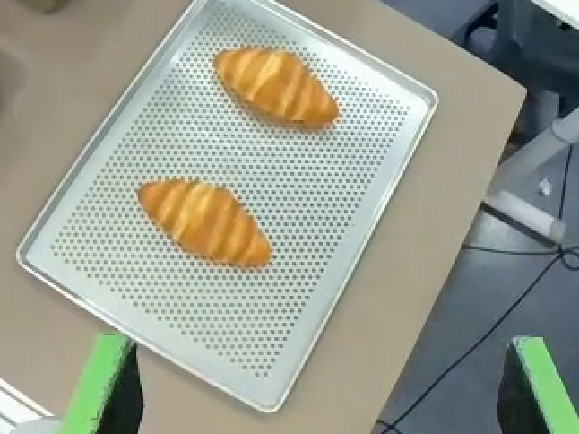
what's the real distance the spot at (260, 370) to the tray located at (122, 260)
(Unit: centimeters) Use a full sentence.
The actual distance between the spot at (260, 370) and the tray located at (122, 260) is close to 17.8 cm.
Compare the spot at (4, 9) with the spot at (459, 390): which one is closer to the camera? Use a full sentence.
In this photo, of the spot at (4, 9) and the spot at (459, 390), the one closer to the camera is the spot at (4, 9).
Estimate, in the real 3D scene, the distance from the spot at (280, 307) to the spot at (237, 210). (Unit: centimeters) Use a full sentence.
The estimated distance from the spot at (237, 210) to the spot at (280, 307) is 10.8 cm.
